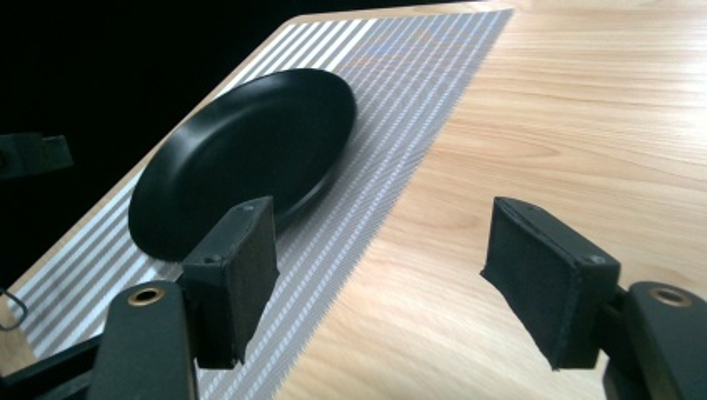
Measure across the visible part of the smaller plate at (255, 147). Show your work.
True span ≈ 20.5 cm
Edges: (140, 249), (346, 85)
Apparent span = √((346 − 140)² + (249 − 85)²) = 263 px
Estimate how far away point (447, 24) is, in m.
0.35
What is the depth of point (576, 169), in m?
0.21
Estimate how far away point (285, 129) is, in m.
0.33
